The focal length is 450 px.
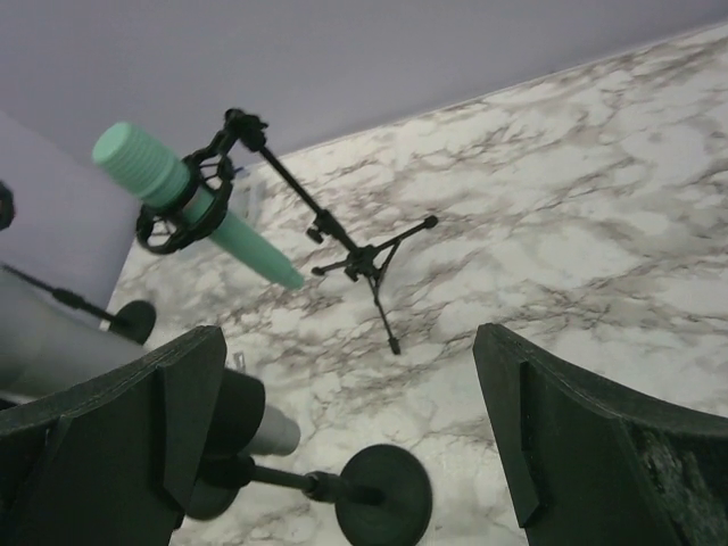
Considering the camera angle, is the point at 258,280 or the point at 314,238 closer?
the point at 314,238

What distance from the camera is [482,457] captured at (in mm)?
454

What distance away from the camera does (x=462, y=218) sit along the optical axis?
60.5 cm

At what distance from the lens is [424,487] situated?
0.455 m

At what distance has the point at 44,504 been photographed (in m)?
0.066

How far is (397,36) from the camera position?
2.091 ft

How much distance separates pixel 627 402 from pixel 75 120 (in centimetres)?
100.4

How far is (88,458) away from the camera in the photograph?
0.076 metres

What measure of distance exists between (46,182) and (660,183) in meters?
1.030

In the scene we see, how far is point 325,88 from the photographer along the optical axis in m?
0.727

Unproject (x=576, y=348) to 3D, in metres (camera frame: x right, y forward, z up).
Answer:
(0.218, 0.463, -0.076)

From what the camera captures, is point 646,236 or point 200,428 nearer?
point 200,428

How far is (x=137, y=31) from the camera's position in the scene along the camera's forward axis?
0.658 metres

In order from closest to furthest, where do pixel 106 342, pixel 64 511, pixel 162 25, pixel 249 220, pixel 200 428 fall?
pixel 64 511
pixel 200 428
pixel 106 342
pixel 162 25
pixel 249 220

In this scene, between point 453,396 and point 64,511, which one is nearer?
point 64,511

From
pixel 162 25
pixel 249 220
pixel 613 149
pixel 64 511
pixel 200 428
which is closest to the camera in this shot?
pixel 64 511

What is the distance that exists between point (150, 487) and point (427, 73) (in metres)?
0.703

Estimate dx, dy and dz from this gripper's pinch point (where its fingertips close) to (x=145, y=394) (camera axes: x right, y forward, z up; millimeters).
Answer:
(-42, -54, -6)

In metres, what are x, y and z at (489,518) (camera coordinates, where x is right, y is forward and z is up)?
(0.118, 0.426, -0.233)

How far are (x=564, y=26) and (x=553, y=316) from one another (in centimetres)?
40.9

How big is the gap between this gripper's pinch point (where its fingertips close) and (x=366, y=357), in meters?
0.429

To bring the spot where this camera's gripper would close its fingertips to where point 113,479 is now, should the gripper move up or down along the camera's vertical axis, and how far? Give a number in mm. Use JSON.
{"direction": "down", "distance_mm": 19}

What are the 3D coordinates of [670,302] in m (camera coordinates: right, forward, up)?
(0.305, 0.444, -0.027)

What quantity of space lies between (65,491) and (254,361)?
0.598m

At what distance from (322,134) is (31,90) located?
51.0cm

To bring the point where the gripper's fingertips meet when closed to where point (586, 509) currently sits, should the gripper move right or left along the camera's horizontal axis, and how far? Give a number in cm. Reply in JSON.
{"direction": "right", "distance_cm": 4.3}

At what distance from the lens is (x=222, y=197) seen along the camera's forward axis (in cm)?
33.7
